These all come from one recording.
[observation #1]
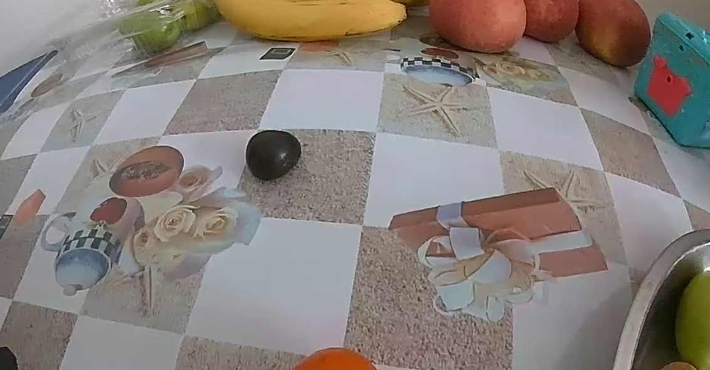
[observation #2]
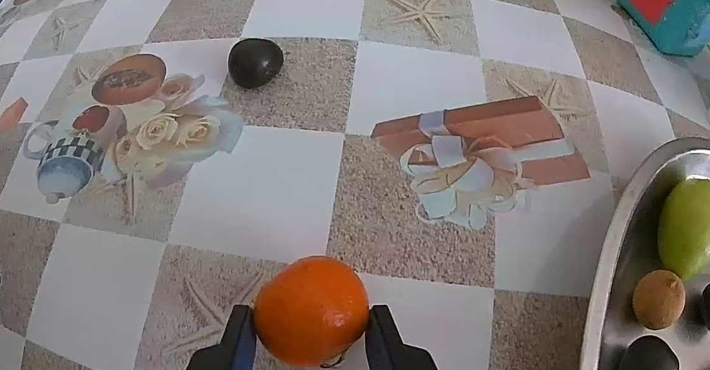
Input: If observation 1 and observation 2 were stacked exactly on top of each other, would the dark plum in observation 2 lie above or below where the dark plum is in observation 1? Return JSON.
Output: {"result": "above"}
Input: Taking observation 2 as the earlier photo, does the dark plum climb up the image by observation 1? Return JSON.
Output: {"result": "no"}
